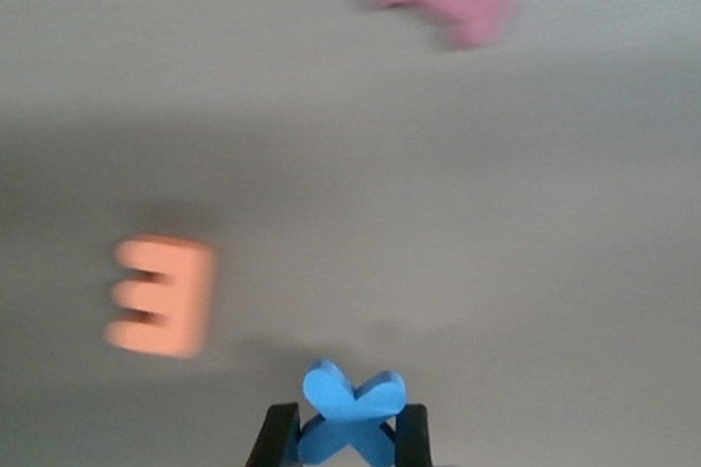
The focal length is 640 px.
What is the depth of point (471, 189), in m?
0.183
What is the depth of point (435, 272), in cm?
18.7
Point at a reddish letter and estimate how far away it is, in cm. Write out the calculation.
Position in the image: (168, 297)
Endpoints: (153, 351), (168, 239)
Apparent size = sqrt((168 - 153)^2 + (351 - 239)^2) = 113 px
True size ≈ 3.2 cm
Distance = focal length * true size / apparent size = 640 * 3.2 / 113 = 18.1 cm
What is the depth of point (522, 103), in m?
0.179
